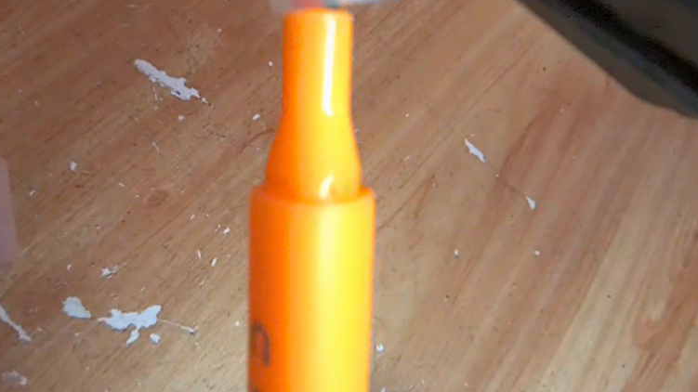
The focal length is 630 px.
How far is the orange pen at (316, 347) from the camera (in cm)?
7.3
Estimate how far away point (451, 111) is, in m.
0.288
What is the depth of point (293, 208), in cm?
6.8
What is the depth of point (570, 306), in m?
0.271
